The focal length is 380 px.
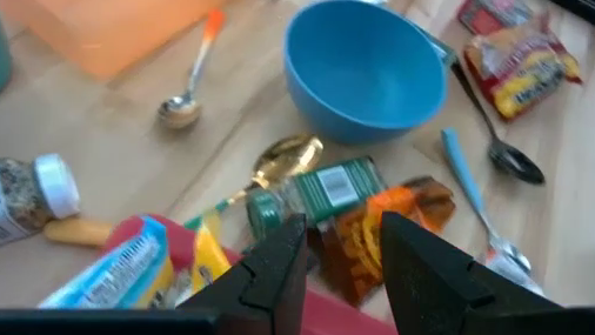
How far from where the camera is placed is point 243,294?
0.06 metres

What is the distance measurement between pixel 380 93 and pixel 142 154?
0.771ft

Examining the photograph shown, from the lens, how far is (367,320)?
0.23 metres

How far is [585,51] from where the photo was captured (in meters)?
0.55

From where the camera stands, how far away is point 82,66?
0.34 meters

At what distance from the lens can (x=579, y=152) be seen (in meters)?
0.44

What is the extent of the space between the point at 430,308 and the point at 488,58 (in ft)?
1.41

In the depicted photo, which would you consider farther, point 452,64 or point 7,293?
point 452,64

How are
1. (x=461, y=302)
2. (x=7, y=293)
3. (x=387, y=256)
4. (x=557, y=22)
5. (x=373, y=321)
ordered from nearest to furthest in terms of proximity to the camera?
(x=461, y=302)
(x=387, y=256)
(x=373, y=321)
(x=7, y=293)
(x=557, y=22)

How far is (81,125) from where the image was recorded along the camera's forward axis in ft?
1.05

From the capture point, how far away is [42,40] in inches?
13.76

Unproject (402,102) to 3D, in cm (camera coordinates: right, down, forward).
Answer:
(10.4, -6.4, 37.1)

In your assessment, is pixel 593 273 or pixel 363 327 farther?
pixel 593 273

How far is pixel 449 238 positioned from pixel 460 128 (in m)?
0.13

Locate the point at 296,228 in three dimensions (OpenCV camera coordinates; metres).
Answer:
(0.000, 0.015, 0.093)

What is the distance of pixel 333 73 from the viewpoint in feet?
1.28

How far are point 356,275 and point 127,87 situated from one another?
0.26 metres

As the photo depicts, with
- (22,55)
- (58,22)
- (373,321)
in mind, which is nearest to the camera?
(373,321)

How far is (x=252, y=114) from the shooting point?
0.36 meters

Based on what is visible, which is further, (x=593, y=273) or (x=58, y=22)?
(x=593, y=273)

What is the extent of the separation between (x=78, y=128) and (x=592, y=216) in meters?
0.51

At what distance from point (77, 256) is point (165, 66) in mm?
187

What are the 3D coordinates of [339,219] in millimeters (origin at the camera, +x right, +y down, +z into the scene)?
(31, 38, 282)
